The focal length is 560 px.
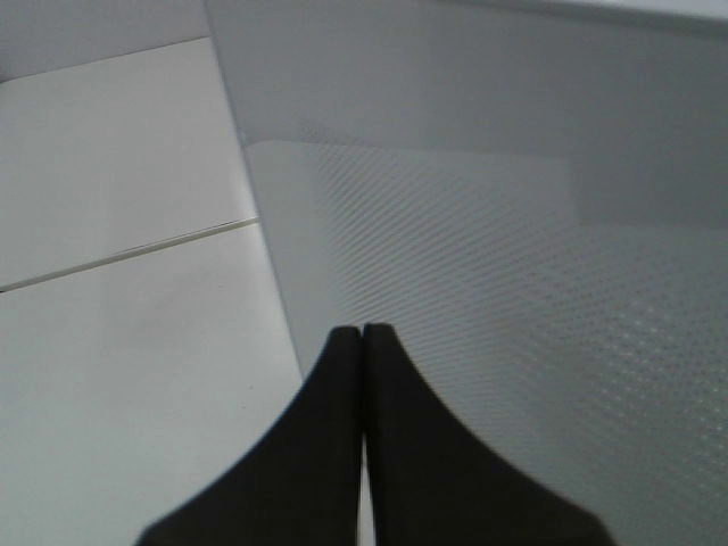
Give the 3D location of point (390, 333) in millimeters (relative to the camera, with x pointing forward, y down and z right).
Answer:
(114, 17, 6)

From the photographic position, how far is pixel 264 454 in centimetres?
7.4

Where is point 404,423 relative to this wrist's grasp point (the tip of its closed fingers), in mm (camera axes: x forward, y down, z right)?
(-40, -7, 6)

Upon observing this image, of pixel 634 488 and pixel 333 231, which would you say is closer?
pixel 634 488

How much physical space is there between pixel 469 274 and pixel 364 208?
0.044 metres

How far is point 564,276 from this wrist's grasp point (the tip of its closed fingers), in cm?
5.6

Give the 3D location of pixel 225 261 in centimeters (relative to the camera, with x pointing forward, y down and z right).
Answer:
(48.4, 1.1, -11.7)

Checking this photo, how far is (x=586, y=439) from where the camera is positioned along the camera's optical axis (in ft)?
0.512

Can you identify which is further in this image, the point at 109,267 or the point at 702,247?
the point at 109,267

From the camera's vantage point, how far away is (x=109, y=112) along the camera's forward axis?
0.806 meters

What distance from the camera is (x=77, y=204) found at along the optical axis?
60.0 centimetres

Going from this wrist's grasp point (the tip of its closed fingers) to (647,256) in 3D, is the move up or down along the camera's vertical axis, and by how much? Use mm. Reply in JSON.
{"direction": "up", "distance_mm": 30}

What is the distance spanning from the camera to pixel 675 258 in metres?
0.112

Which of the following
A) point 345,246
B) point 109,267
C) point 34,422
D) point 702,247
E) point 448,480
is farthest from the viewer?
point 109,267

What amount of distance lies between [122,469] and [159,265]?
0.664 ft

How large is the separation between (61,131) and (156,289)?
43.4 cm

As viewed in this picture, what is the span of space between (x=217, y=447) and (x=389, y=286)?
0.639 ft

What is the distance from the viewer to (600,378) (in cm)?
14.2

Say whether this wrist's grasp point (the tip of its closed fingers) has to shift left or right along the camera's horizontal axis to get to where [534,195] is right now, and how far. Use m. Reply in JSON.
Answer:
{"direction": "right", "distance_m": 0.040}

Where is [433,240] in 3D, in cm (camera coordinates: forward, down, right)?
(16.5, -0.2, 2.1)

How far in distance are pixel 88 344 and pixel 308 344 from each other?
0.226 m

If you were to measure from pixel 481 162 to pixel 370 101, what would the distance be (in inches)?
1.54

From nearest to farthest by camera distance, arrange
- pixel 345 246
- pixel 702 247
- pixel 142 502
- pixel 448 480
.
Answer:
pixel 448 480 < pixel 702 247 < pixel 345 246 < pixel 142 502

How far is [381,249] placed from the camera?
0.188 metres

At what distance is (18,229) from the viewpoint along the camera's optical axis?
0.574 m

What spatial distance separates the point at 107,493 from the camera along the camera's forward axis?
0.315 meters

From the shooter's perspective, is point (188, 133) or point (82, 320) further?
point (188, 133)
